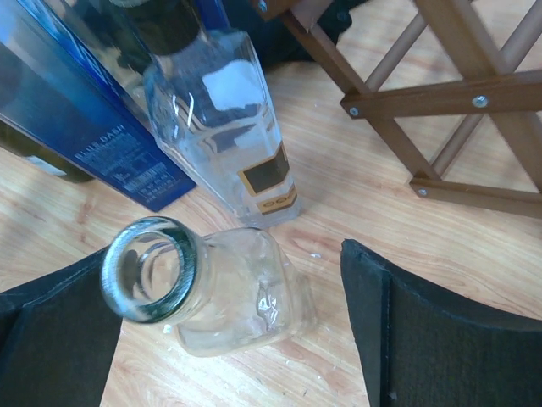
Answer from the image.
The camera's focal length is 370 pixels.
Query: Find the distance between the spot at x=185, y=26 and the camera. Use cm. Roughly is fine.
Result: It's roughly 15 cm from the lens.
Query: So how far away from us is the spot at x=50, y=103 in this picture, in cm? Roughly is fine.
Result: Its depth is about 22 cm.
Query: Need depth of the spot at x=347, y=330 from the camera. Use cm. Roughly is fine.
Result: It's 32 cm away.
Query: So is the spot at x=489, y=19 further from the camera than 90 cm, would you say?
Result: no
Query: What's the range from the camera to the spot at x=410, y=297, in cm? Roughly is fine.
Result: Roughly 9 cm from the viewpoint.
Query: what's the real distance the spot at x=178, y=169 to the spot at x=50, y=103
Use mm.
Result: The distance is about 142 mm.
